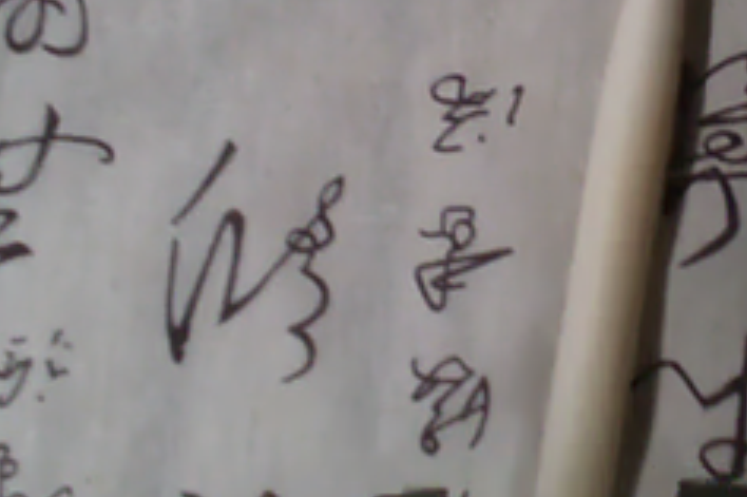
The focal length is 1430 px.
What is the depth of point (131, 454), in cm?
28.5
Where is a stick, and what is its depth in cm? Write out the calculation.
Location: (621, 191)
Opposite edges: (579, 214), (657, 226)
Span in pixels = √((657 - 579)² + (226 - 214)²) = 79 px
Real span ≈ 1.6 cm
Distance from the camera = focal length × real span / span in pixels = 1430 × 1.6 / 79 = 29.0 cm
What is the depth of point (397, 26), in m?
0.291
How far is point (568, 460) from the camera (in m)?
0.277
